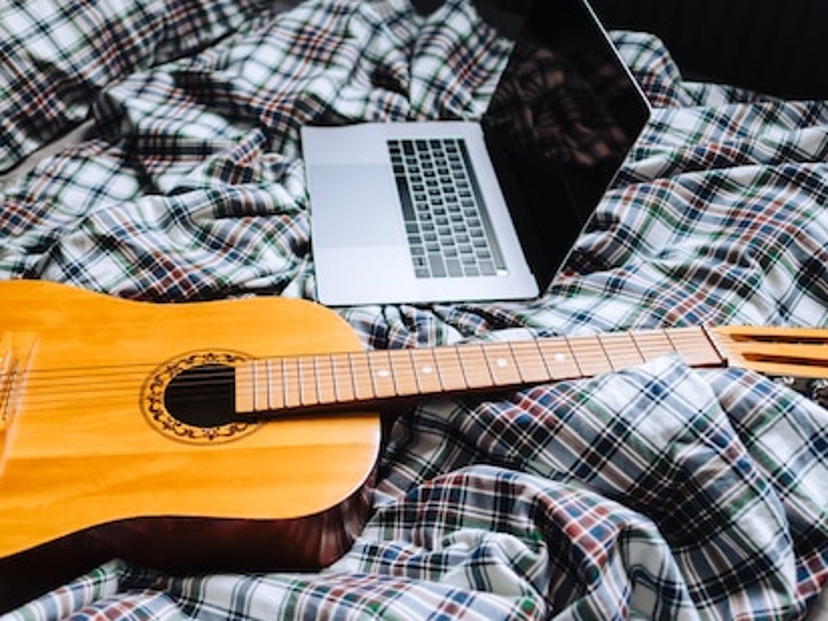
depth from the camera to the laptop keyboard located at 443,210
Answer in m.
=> 1.202 m
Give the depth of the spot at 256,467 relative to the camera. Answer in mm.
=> 883 mm
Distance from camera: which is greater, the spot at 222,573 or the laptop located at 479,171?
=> the laptop located at 479,171
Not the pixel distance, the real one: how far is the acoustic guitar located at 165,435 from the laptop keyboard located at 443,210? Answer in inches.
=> 17.2 in
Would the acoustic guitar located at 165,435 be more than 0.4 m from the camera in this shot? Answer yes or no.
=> yes
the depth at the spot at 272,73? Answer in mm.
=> 1340 mm
